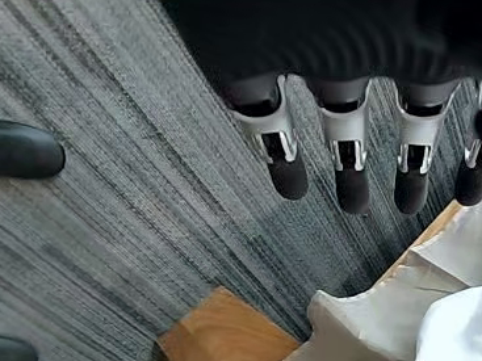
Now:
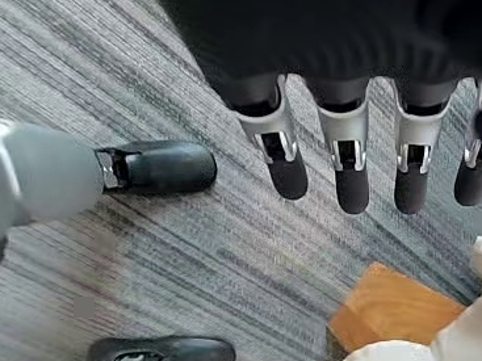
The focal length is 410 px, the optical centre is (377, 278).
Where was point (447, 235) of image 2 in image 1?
[294, 274]
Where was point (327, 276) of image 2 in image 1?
[167, 292]
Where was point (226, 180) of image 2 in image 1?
[72, 177]
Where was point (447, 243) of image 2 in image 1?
[293, 281]
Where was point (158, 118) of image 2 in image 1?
[6, 98]
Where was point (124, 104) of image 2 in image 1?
out of view
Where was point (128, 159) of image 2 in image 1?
out of view
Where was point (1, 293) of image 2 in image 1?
out of view
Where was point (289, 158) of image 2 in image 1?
on the gripper
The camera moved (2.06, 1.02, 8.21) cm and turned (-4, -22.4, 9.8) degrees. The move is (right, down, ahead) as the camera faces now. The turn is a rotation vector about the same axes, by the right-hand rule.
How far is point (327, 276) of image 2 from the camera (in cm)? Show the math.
Match in image 1: (167, 292)
Lens distortion: small
Corrected for the turn = (167, 292) rotated by (4, 22.4, -9.8) degrees = (345, 282)
Shift in x = 345 - 327 = 18 px
Pixels from centre = 345 - 377 = -32 px
Depth = (focal length * move right - pixels from centre * move ahead) / shift = (410 * 2.06 - (-32) * 8.21) / 18 = (844.6 - (-262.72)) / 18 = 1107.32 / 18 = 61.5 cm
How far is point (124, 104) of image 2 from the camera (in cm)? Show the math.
Match in image 1: out of view, so can't triangulate
Estimated depth ≈ 50.0 cm
